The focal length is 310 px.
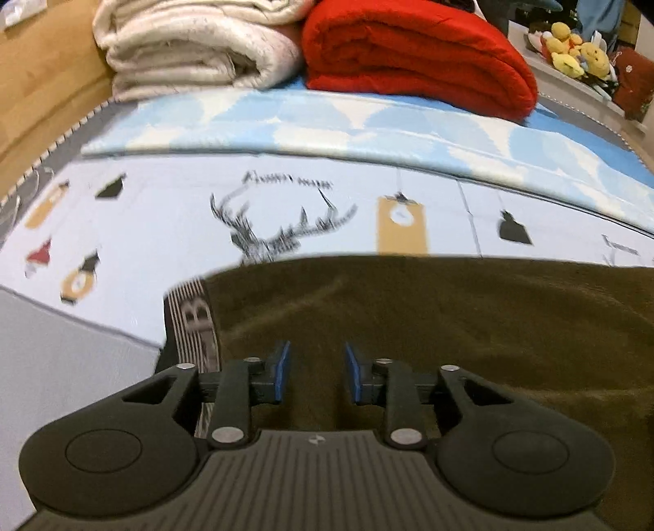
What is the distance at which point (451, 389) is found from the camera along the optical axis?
3.15 inches

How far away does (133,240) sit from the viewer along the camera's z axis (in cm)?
33.2

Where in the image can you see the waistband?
(192,323)

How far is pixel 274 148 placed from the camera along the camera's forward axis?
45.0cm

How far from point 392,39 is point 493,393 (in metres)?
0.614

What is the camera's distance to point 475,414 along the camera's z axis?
64 millimetres

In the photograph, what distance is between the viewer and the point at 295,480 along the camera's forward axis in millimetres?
48

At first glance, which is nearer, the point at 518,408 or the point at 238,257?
the point at 518,408

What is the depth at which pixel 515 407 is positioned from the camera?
2.50 inches

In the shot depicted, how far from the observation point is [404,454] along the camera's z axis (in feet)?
0.178

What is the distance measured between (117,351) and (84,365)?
0.045 meters

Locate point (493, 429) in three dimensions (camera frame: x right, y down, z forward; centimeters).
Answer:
(3.9, 3.7, 5.7)

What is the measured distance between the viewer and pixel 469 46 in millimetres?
440

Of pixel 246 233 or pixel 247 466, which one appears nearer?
pixel 247 466

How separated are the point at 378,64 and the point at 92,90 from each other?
2.404 ft

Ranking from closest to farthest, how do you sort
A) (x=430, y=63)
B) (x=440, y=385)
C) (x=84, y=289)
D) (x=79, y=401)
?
1. (x=440, y=385)
2. (x=79, y=401)
3. (x=84, y=289)
4. (x=430, y=63)

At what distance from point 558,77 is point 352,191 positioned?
1133 millimetres

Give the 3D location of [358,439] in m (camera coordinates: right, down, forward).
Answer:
(0.007, 0.038, 0.061)
